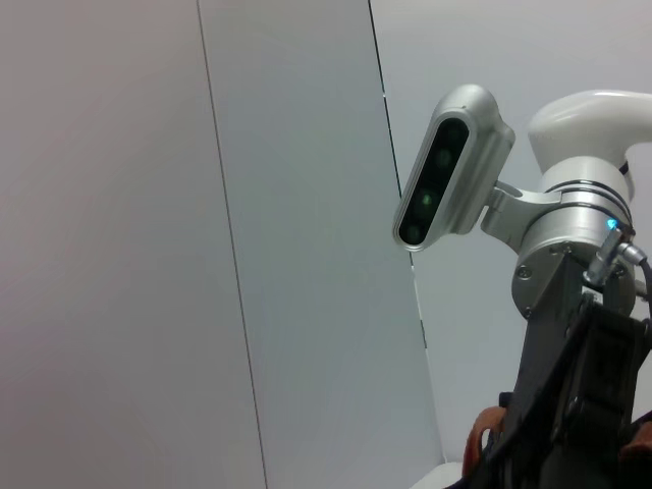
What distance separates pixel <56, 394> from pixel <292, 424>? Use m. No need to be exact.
about 0.28 m
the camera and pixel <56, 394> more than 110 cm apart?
no
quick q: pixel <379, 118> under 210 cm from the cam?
yes
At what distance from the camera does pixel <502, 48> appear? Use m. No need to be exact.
about 0.92 m
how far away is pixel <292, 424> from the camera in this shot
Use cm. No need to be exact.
about 67 cm
